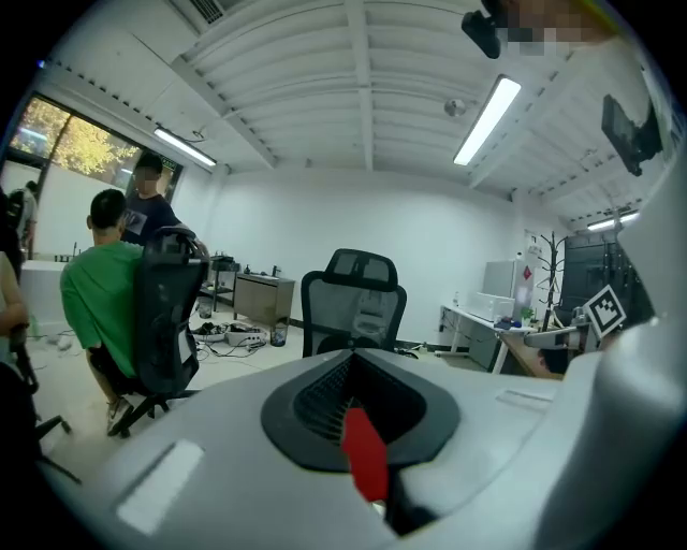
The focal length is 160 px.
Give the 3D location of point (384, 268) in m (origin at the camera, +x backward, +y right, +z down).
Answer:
(-0.751, 0.172, -0.018)

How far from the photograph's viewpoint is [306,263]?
95.45 inches

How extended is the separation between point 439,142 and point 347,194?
4.975 feet

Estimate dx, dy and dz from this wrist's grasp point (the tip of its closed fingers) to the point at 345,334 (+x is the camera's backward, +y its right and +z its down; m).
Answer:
(-0.592, -0.022, 0.229)

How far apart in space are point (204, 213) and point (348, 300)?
3.744 m

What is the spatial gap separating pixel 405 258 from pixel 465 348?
167.6 cm

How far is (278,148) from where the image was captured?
223.7 centimetres

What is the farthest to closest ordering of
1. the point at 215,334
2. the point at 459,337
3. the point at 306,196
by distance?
the point at 306,196 → the point at 459,337 → the point at 215,334

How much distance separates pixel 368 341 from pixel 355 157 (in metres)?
2.723

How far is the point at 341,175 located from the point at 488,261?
8.845ft

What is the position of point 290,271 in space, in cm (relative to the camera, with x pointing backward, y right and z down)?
(-245.9, -90.6, -0.9)

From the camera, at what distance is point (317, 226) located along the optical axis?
2.424 m

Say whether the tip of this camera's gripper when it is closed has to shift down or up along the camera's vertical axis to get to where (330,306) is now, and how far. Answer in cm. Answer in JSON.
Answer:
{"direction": "down", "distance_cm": 10.4}

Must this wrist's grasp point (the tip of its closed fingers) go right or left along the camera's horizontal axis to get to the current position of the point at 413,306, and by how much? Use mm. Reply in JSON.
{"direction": "right", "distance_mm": 924}

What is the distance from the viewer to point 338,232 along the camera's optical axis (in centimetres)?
237.2

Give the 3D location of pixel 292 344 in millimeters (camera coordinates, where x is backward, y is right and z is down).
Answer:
(-1881, -700, 912)

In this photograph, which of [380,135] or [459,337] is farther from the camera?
[459,337]

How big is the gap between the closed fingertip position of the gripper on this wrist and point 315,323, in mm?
626

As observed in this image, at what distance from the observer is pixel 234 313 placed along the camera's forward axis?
2.160 metres

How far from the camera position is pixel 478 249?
6.800 feet

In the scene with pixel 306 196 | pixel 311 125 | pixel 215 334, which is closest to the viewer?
pixel 215 334

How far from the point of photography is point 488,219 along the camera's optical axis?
6.734 ft

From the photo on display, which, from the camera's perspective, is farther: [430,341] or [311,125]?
[430,341]

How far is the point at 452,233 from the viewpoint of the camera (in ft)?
7.016

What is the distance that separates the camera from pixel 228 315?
222.6 centimetres

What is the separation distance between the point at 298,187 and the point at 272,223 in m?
0.767

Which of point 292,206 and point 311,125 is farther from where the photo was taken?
point 292,206
